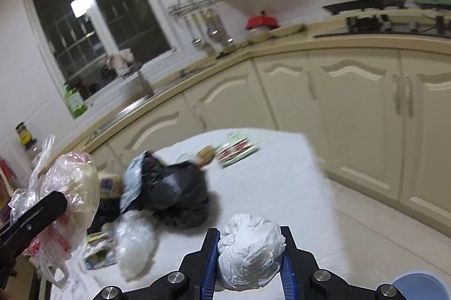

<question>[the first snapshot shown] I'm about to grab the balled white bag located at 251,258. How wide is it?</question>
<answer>2.9 cm</answer>
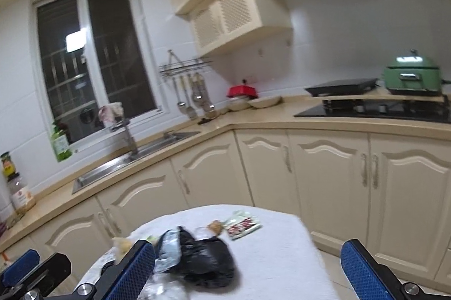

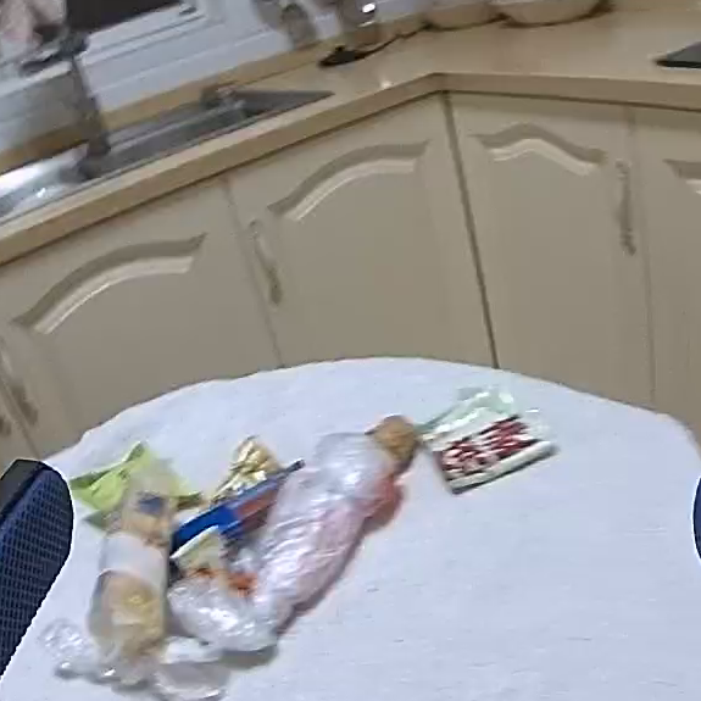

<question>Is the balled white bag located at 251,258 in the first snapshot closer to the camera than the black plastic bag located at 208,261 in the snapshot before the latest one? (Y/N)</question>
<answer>Y</answer>
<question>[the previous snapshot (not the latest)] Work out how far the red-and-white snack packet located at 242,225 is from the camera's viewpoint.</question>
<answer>48.0 cm</answer>
